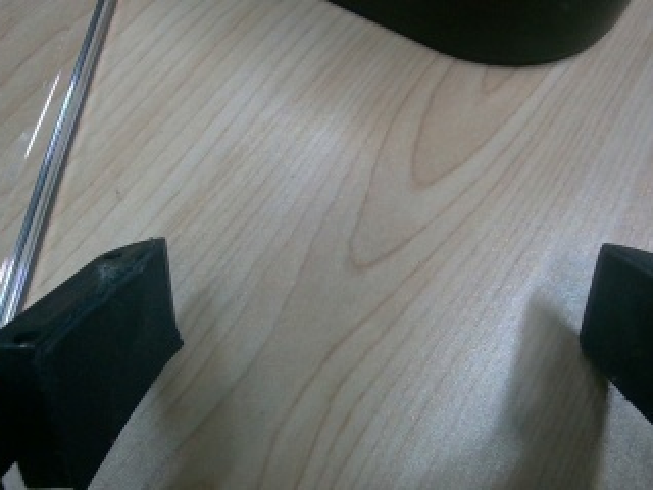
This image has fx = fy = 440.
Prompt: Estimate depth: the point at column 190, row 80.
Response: 12.9 centimetres

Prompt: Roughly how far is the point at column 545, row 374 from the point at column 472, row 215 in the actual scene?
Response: 4.0 centimetres

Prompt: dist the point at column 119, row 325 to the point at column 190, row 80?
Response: 8.4 centimetres

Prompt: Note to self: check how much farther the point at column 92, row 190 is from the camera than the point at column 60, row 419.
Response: 5.5 centimetres

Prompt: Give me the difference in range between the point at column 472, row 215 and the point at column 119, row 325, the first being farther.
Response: 3.8 centimetres

